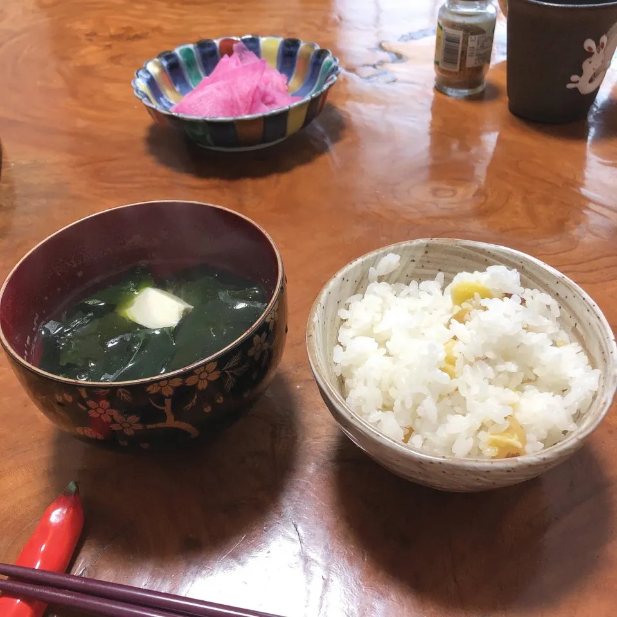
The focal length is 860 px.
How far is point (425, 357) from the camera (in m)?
0.34
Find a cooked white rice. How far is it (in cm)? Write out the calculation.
Position in the image: (478, 367)
Endpoints: (339, 337), (594, 393)
Size in pixels = √((594 − 339)² + (393 − 337)²) = 261 px
True size ≈ 10.3 cm
Depth = focal length × true size / size in pixels = 860 × 10.3 / 261 = 33.9 cm
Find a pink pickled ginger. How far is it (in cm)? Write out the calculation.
Position in the image: (238, 89)
Endpoints: (172, 107), (285, 78)
Size in pixels = √((285 − 172)² + (107 − 78)²) = 117 px
True size ≈ 6.8 cm
Depth = focal length × true size / size in pixels = 860 × 6.8 / 117 = 50.0 cm
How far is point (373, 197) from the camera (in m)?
0.47
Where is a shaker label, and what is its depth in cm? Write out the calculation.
Position in the image: (448, 48)
Endpoints: (448, 27), (449, 70)
Size in pixels = √((449 − 448)² + (70 − 27)²) = 43 px
True size ≈ 2.7 cm
Depth = focal length × true size / size in pixels = 860 × 2.7 / 43 = 54.0 cm
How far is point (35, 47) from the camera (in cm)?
65.1
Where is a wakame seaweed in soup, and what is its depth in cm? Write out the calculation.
Position in the image: (156, 306)
Endpoints: (42, 352), (264, 294)
Size in pixels = √((264 − 42)² + (352 − 294)²) = 229 px
True size ≈ 9.4 cm
Depth = focal length × true size / size in pixels = 860 × 9.4 / 229 = 35.3 cm
